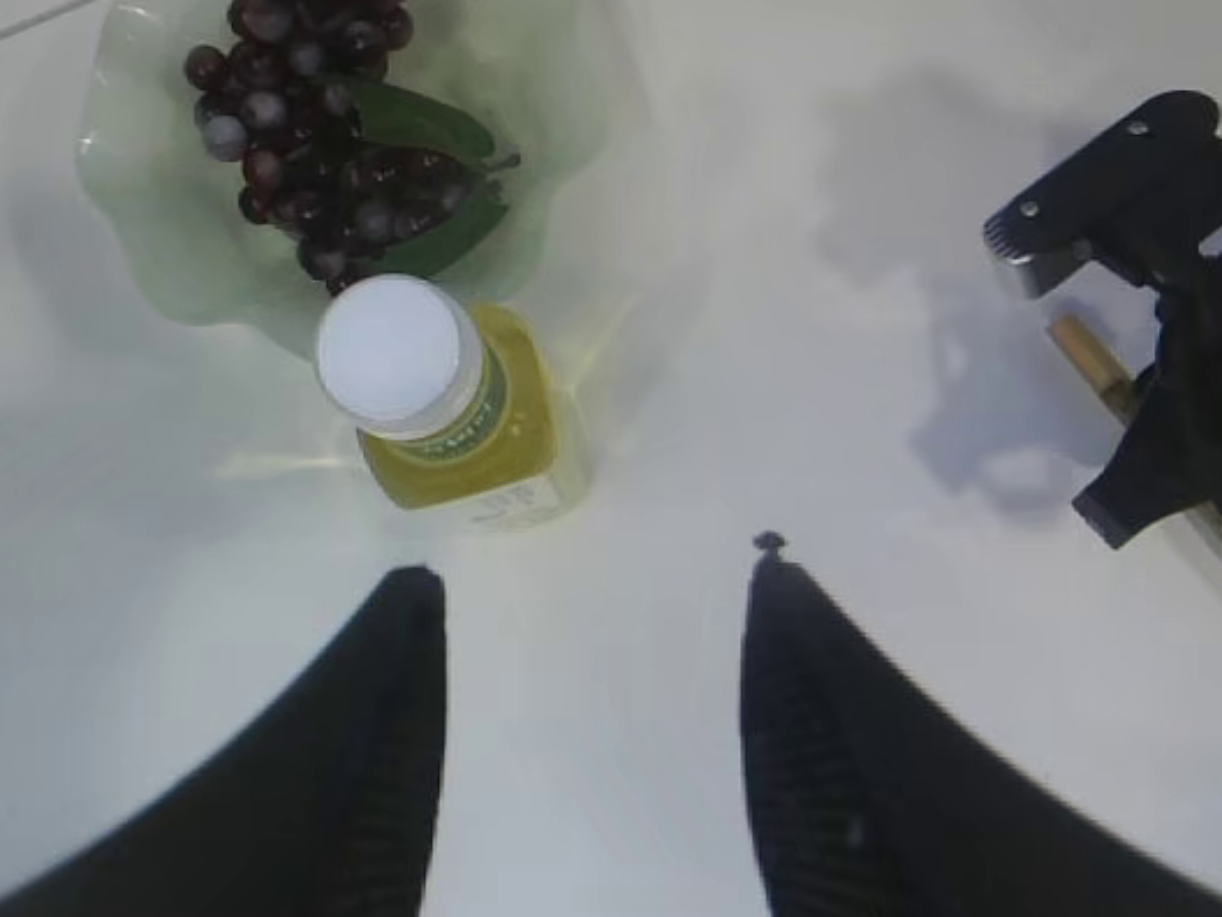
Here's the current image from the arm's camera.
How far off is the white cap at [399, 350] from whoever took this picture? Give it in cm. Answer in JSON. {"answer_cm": 28.4}
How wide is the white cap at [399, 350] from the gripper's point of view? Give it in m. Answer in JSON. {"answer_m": 0.043}
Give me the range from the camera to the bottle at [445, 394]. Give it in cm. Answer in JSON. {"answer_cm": 28.4}
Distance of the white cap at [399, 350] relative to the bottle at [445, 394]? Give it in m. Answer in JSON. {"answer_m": 0.016}
